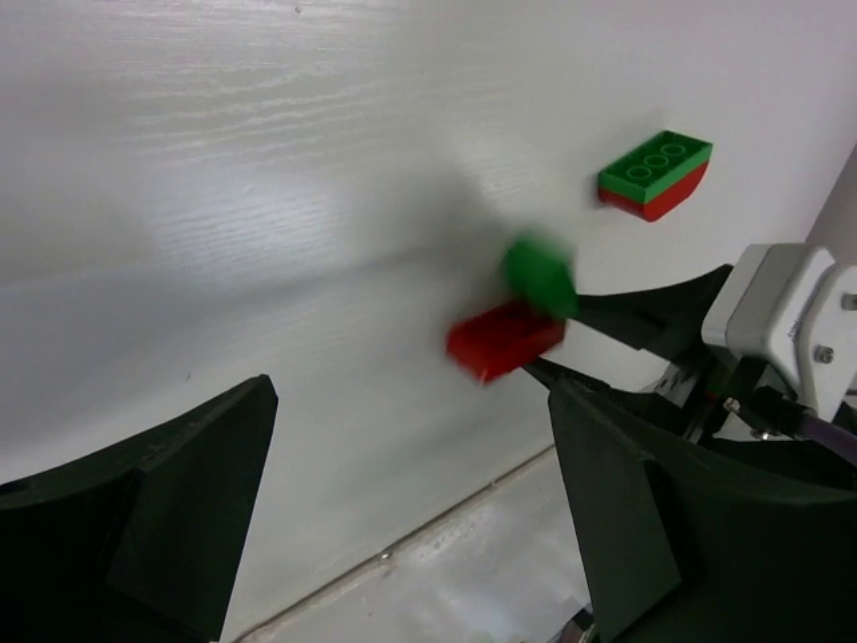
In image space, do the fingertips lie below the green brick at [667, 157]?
Yes.
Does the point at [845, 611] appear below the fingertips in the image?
Yes.
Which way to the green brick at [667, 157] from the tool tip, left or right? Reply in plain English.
Right!
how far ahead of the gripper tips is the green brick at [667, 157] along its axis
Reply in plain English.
Close to 18.7 centimeters.
